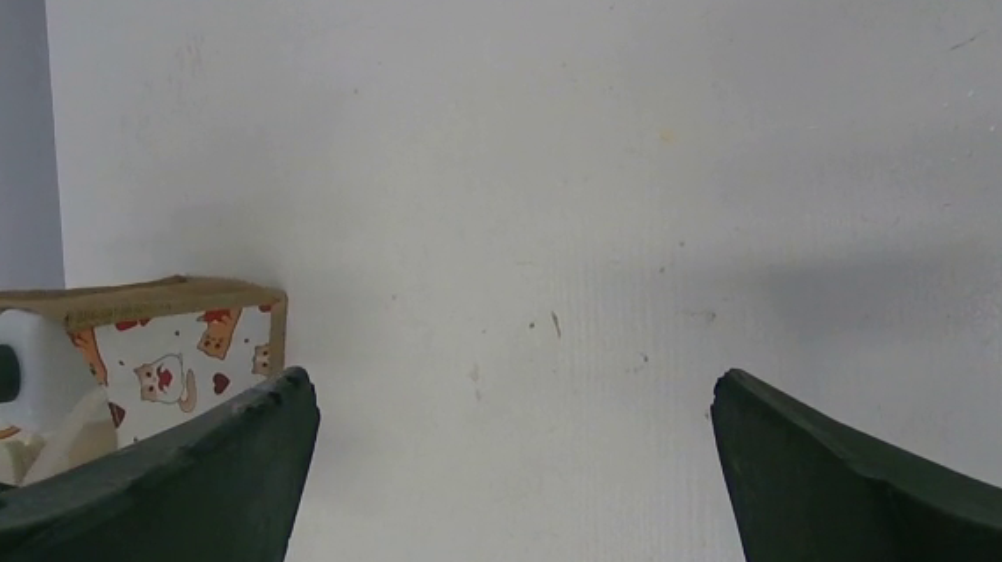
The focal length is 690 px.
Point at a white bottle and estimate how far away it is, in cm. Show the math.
Position in the image: (36, 404)
Endpoints: (13, 426), (39, 315)
Size in pixels = √((39 - 13)² + (426 - 315)²) = 114 px
Actual size ≈ 7.0 cm
Depth = focal length · actual size / size in pixels = 690 · 7.0 / 114 = 42.4 cm
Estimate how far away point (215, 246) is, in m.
0.568
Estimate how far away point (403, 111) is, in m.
0.444
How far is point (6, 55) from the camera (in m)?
0.754
